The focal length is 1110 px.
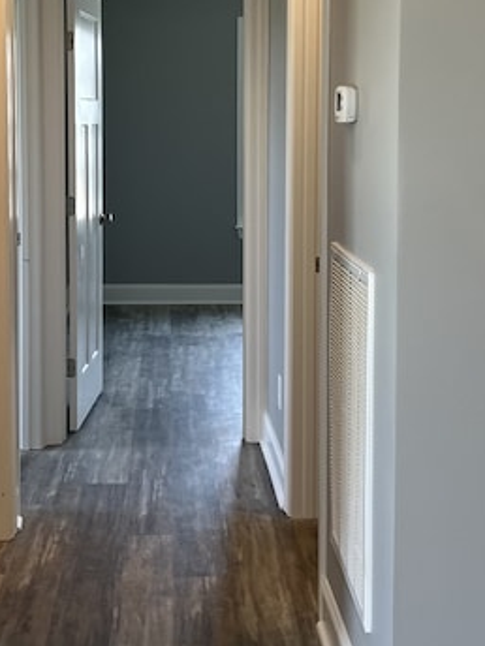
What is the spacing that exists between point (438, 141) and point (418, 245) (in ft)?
0.65

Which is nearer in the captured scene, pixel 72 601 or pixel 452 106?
pixel 452 106

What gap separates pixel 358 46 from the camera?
2486 mm

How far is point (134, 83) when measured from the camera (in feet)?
25.4

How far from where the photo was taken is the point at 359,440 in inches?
97.4

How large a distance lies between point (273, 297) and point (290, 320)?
1.80 ft

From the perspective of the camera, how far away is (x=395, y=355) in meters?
2.17

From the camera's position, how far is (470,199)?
2.10m

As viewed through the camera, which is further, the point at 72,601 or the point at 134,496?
the point at 134,496

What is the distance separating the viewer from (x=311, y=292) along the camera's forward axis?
3.71m

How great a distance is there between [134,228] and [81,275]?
3.08m

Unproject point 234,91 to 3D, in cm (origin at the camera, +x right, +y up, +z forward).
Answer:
(-6, 166, 782)

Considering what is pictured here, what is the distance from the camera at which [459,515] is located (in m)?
2.21

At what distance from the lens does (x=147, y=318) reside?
298 inches

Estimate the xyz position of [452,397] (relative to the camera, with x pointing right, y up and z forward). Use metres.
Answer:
(0.40, -0.14, 2.17)

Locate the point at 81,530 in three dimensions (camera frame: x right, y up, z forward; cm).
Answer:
(-54, -69, 383)

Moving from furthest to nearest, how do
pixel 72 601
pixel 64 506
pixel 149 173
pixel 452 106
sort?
pixel 149 173, pixel 64 506, pixel 72 601, pixel 452 106

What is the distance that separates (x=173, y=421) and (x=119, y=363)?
122 centimetres

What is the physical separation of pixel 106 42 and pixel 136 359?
257 cm

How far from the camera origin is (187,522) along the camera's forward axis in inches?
154

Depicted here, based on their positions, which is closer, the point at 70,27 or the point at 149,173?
the point at 70,27

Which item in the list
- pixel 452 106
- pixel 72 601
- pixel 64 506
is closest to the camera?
pixel 452 106

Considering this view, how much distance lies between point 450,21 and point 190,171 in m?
5.91
